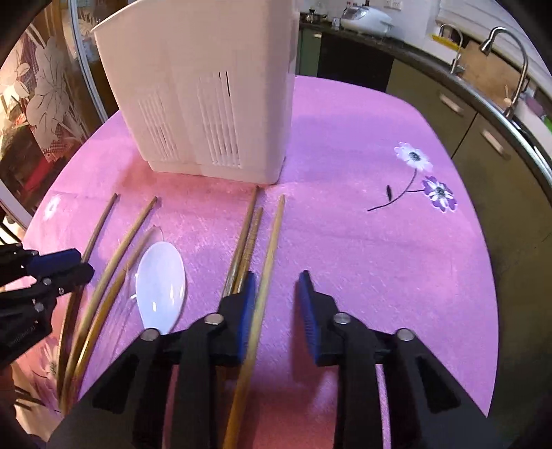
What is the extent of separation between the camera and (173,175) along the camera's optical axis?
0.182m

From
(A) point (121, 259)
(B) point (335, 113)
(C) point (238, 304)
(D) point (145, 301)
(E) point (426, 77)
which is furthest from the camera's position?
(E) point (426, 77)

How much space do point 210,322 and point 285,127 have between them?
0.133m

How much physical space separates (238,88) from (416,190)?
0.185 meters

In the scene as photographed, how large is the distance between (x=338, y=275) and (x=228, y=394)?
103 millimetres

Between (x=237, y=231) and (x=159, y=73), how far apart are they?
12.4cm

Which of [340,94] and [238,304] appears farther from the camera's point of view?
[340,94]

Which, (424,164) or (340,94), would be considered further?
(340,94)

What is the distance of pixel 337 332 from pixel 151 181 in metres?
0.198

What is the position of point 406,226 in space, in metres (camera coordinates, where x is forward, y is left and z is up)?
(0.154, -0.111, 0.002)

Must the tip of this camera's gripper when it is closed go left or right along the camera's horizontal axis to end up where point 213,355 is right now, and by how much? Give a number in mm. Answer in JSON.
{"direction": "left", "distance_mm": 23}

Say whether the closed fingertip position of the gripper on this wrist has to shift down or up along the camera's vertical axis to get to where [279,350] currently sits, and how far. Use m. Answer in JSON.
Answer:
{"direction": "down", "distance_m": 0.034}

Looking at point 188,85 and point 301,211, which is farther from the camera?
point 301,211

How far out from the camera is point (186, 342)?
64 mm

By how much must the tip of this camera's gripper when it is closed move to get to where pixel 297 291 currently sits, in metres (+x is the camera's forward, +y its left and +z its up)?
(-0.001, -0.013, -0.003)

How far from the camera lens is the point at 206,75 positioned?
94 mm

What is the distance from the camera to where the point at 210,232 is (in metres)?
0.150

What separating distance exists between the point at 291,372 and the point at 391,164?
213mm

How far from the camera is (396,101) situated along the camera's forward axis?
303 mm

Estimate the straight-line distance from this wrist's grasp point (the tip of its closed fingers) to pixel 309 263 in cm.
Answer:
2.8

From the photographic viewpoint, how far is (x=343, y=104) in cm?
26.7

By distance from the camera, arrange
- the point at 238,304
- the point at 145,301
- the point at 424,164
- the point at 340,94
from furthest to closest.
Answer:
1. the point at 340,94
2. the point at 424,164
3. the point at 145,301
4. the point at 238,304

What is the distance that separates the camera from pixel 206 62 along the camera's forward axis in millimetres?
86

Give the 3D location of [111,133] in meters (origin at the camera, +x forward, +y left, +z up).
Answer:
(0.242, 0.262, 0.152)

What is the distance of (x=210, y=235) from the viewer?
149 mm

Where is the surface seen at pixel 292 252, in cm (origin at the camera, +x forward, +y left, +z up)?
(14.3, -1.2, -1.6)

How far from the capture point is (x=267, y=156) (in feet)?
0.477
